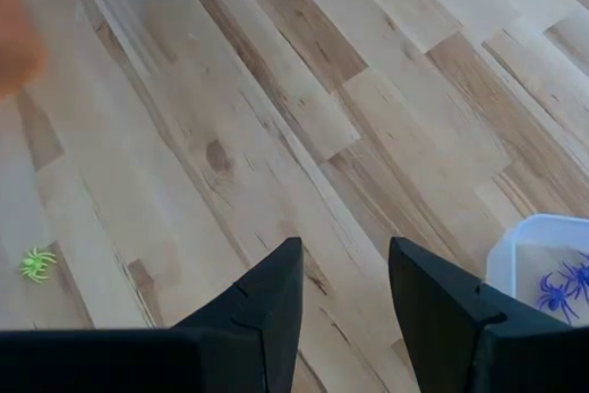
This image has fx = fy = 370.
- From the camera's perspective, is 'to the right of the purple spider at (x=552, y=300)' a wrong description of where the green spider at (x=39, y=258) is?
- Yes
- To stack the green spider at (x=39, y=258) on top of the purple spider at (x=552, y=300), which way across the picture must the green spider at (x=39, y=258) be moved, left or right?
- Right
